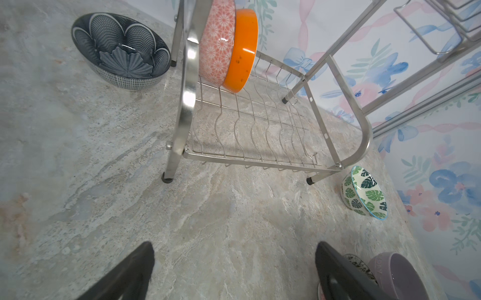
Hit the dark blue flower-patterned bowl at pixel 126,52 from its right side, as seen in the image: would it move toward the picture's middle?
no

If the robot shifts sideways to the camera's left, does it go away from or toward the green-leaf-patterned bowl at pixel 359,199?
away from

